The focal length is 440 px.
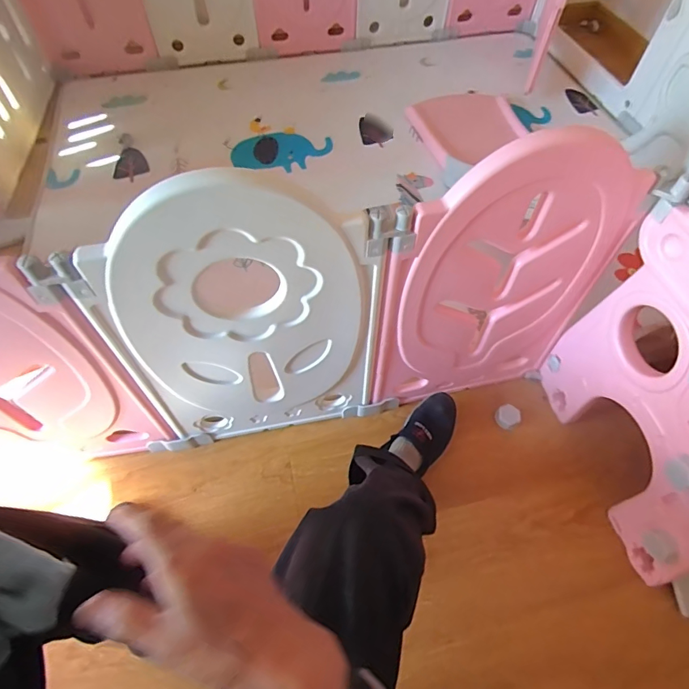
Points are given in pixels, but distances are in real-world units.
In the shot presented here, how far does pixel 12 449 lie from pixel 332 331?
632 mm

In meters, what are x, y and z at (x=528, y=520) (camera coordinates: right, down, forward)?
(0.353, 0.339, 0.843)

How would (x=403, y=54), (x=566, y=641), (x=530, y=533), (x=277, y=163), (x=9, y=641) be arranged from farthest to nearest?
(x=403, y=54)
(x=277, y=163)
(x=530, y=533)
(x=566, y=641)
(x=9, y=641)

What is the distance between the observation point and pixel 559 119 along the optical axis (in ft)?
5.28

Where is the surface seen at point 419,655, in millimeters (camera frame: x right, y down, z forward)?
(123, 510, 721)

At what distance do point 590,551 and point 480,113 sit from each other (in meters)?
1.31

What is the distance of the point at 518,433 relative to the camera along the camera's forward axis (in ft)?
3.06

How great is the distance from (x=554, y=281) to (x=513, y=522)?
461 mm

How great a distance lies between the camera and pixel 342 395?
2.920ft

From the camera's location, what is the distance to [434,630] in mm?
741

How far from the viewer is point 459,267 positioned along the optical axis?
25.45 inches

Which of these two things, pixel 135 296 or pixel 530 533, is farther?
pixel 530 533

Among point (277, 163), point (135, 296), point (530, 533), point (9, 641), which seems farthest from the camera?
point (277, 163)

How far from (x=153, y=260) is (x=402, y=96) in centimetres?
140.8

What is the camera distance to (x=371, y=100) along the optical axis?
5.180 feet

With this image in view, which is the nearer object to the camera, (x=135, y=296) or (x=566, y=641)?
(x=135, y=296)

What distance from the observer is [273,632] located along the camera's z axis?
0.893ft

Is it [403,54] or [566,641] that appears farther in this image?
[403,54]

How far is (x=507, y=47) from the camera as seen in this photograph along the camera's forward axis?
5.812 feet

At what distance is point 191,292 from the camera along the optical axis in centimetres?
56.0

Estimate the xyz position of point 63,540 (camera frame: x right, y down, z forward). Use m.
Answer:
(-0.371, 0.259, 0.579)

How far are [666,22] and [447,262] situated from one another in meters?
1.32

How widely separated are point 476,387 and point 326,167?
0.89m
